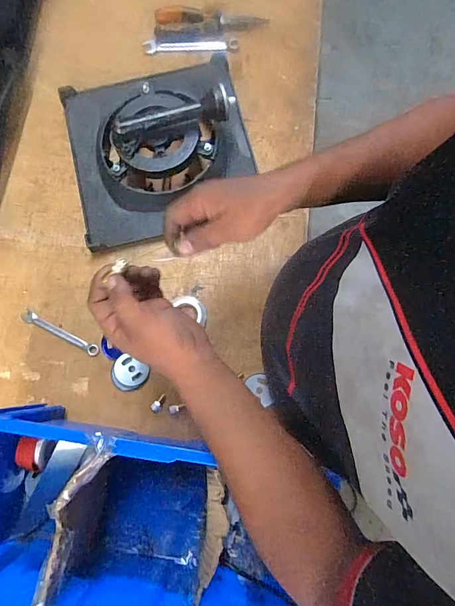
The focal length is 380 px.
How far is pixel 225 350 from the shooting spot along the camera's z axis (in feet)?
1.963

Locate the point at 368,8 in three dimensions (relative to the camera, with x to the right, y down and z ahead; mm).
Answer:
(625, -1305, 1694)

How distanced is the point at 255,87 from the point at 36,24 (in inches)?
15.72

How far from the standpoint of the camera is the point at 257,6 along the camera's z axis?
0.714m

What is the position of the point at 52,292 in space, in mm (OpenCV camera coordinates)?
(-283, -18, 618)

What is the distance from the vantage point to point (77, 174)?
2.116ft

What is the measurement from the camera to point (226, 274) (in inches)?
24.57

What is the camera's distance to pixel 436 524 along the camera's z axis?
0.657ft

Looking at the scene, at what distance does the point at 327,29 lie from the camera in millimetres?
1649

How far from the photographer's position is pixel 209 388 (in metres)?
0.362

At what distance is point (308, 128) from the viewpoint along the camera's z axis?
2.194 feet

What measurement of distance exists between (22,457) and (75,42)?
0.707m

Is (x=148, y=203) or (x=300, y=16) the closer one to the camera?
(x=148, y=203)

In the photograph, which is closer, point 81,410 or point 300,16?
point 81,410

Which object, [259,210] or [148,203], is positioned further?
[148,203]

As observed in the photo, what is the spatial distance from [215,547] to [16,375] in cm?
38.6

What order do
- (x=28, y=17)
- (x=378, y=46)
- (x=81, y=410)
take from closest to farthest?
1. (x=81, y=410)
2. (x=28, y=17)
3. (x=378, y=46)

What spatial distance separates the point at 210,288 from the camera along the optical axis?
24.39 inches

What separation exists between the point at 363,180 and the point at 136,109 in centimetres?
40.2

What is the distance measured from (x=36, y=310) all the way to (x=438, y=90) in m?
1.837

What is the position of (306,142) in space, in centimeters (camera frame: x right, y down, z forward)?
(13.6, -27.9, 66.2)

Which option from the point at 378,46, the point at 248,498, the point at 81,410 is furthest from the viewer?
the point at 378,46

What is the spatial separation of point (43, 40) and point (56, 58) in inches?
1.28
